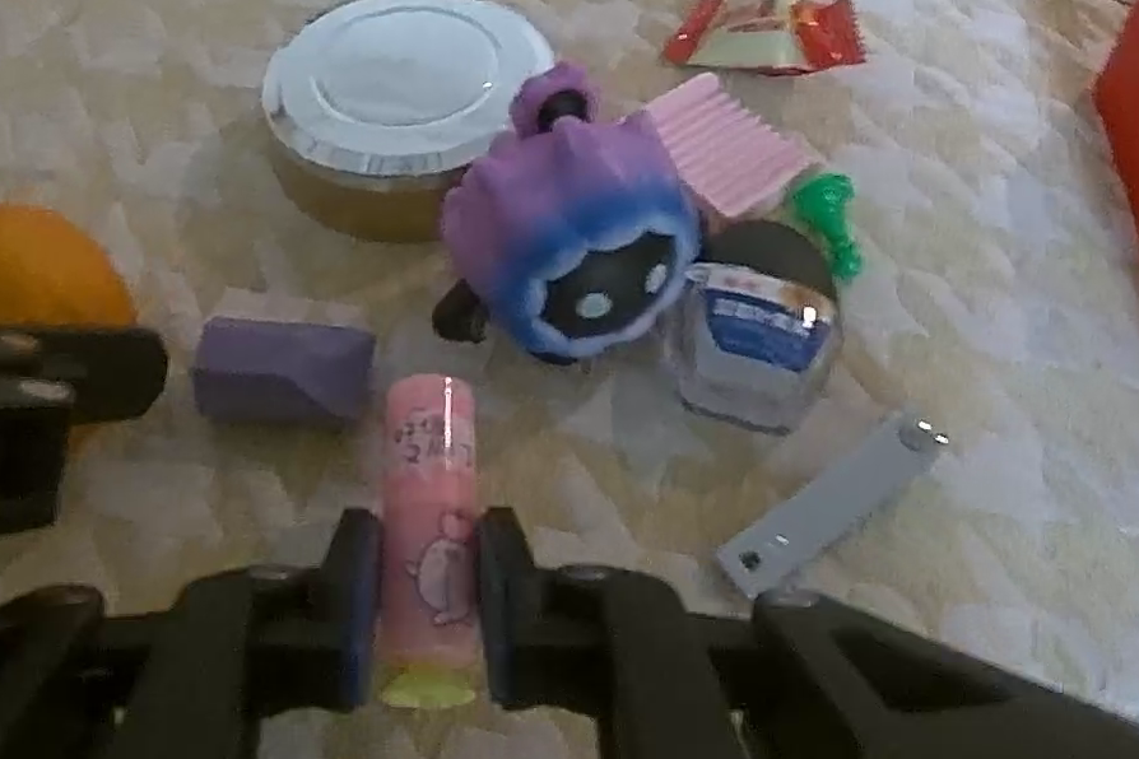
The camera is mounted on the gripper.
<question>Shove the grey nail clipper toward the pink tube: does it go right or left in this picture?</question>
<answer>Left.</answer>
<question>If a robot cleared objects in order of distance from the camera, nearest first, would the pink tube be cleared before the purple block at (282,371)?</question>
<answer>Yes.</answer>
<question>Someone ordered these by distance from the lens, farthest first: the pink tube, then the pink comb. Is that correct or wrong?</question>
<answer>Wrong.</answer>
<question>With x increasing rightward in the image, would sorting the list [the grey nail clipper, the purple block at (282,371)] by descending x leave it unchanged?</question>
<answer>Yes.</answer>
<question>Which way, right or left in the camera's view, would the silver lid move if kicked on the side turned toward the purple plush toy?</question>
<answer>Left.</answer>
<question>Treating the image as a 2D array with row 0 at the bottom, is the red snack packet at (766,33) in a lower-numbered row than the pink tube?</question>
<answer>No.</answer>
